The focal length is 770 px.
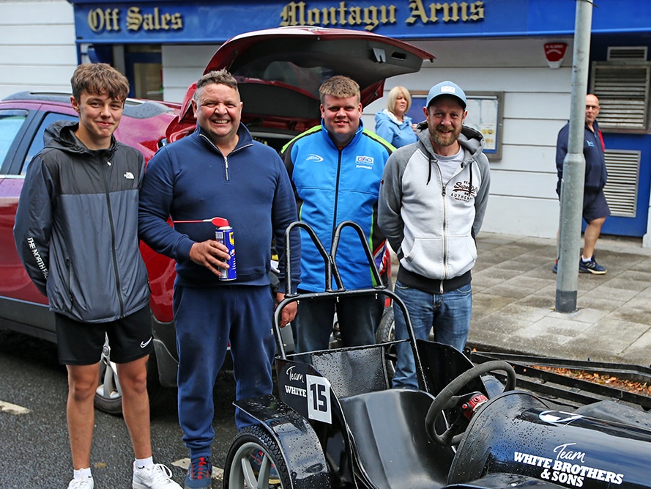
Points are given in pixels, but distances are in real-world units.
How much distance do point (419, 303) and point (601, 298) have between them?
4.09 meters

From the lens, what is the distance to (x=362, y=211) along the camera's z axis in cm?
423

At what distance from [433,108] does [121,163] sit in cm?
156

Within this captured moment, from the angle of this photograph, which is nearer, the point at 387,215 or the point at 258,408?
the point at 258,408

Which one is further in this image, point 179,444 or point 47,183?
point 179,444

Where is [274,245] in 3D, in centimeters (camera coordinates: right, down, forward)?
(-33, 0, 501)

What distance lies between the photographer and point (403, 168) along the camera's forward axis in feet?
13.3

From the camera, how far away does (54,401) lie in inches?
203

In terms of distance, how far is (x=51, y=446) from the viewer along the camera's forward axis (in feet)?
14.7

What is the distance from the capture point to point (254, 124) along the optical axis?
5.38 m

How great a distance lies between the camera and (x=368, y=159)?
4.24 m

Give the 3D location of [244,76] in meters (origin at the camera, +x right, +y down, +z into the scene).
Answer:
(-0.50, -1.04, 4.84)

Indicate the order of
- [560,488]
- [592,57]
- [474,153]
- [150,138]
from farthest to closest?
[592,57] → [150,138] → [474,153] → [560,488]

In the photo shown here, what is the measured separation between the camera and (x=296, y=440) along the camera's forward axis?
3.14 metres

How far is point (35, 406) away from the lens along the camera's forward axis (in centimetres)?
507

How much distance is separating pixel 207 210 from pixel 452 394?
1.51 m

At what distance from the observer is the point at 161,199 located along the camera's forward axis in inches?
147

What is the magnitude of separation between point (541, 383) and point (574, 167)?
123 inches

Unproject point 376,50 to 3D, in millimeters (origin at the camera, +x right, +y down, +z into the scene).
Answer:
(308, -1163, 4656)

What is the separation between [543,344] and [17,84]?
42.7 ft

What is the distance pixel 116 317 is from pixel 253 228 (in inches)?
30.0

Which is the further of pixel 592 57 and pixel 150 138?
pixel 592 57

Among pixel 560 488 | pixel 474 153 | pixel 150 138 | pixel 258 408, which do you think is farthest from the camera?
pixel 150 138
